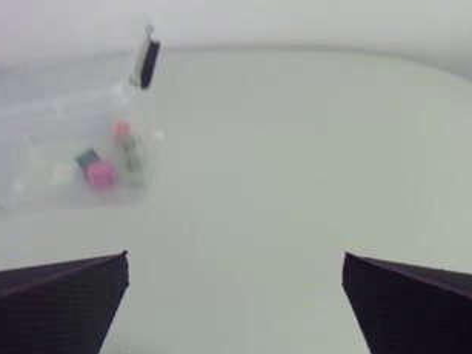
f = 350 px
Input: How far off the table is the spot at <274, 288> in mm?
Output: 0
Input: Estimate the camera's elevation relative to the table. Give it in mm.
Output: 334
